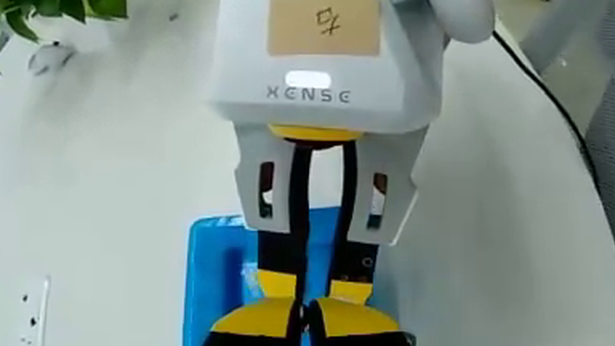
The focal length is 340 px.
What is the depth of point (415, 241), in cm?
25.0
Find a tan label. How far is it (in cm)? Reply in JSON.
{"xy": [308, 23], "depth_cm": 7.5}
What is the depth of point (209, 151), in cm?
33.3
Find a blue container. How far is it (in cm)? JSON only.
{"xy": [223, 284], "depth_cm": 24.5}
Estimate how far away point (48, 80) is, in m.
0.49
